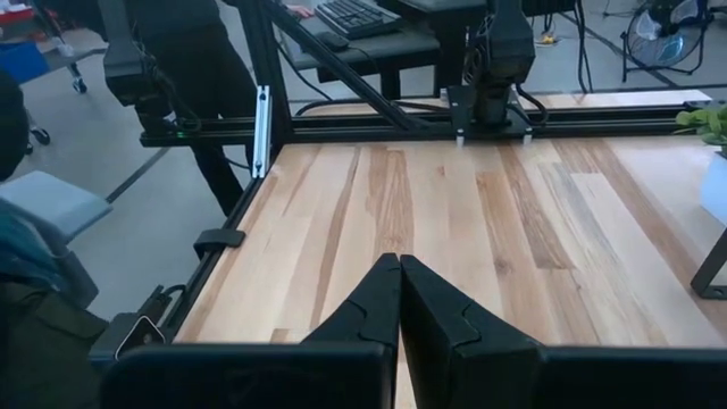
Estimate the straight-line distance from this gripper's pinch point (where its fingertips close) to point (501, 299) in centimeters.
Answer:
28.8

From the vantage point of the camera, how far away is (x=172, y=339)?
0.352m

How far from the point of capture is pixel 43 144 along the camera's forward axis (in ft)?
9.181

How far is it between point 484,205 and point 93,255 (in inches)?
76.32

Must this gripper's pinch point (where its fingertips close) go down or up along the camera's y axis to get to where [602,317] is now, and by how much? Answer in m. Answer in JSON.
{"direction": "down", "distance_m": 0.083}

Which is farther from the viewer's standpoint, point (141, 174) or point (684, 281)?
point (141, 174)

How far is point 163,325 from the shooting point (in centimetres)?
35.4

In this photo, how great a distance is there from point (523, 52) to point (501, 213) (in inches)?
9.22

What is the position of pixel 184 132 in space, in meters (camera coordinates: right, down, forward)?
(-0.337, -0.138, 0.689)

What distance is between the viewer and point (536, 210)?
0.459m

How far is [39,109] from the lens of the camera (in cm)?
343.5

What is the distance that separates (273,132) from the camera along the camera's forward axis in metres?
0.633

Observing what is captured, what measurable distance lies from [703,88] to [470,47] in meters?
2.974

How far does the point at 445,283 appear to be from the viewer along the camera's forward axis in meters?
0.085

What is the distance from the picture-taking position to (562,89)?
273.0 centimetres

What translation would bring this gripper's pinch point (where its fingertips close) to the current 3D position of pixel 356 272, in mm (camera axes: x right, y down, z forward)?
(-20, 53, 294)

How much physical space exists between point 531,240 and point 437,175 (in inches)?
6.64

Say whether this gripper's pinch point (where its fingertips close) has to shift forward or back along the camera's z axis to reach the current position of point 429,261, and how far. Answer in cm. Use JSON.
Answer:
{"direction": "forward", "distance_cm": 29.7}

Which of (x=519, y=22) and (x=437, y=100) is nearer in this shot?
(x=519, y=22)

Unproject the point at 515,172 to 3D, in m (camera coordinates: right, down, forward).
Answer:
(0.215, -0.048, 0.528)

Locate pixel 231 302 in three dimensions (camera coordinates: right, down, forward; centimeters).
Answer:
(-13.9, 10.1, 38.4)

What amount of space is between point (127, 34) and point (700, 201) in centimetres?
84.6

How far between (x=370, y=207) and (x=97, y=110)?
3801mm

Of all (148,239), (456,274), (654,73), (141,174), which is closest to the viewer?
(456,274)

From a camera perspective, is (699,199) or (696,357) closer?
(696,357)

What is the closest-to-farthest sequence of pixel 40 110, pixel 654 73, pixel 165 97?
pixel 165 97 → pixel 654 73 → pixel 40 110

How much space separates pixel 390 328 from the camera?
0.064 m
